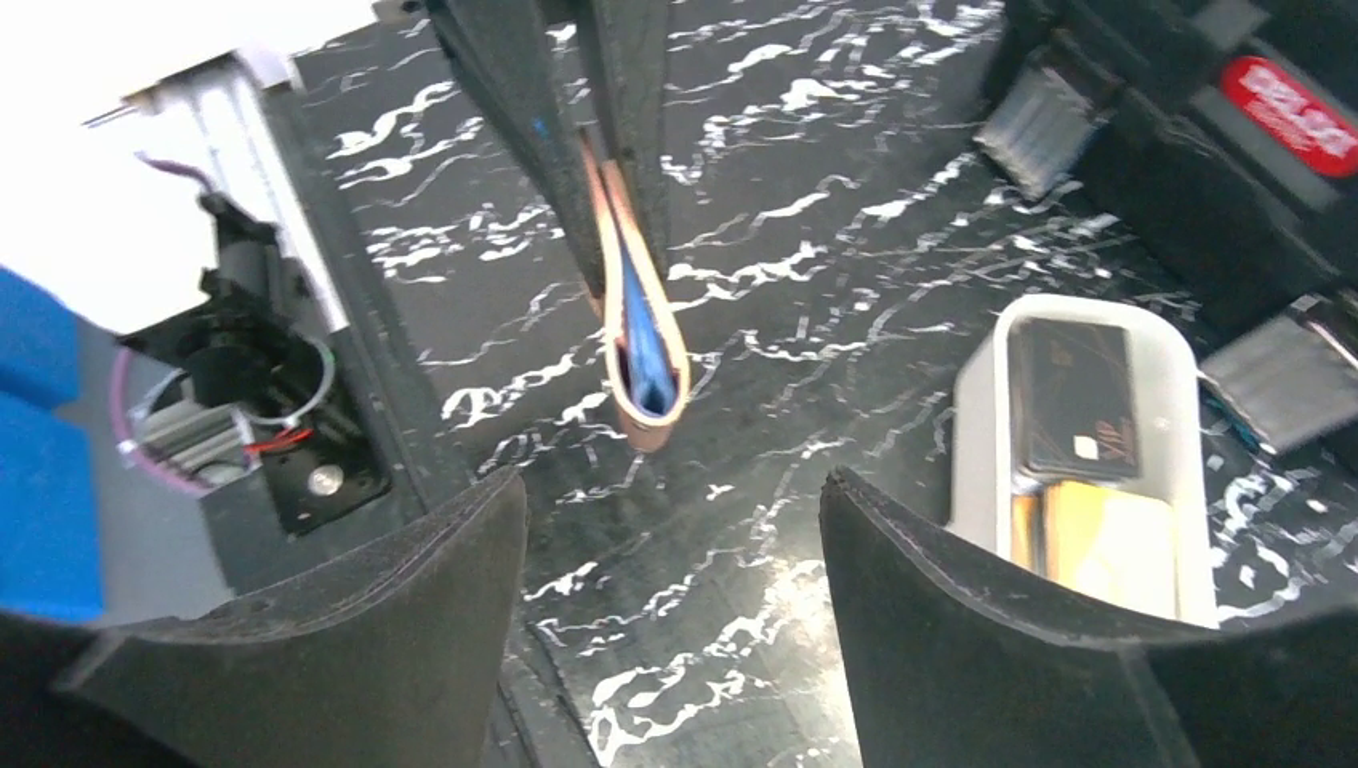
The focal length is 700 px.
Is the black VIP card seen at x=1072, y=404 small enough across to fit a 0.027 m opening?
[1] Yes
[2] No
2
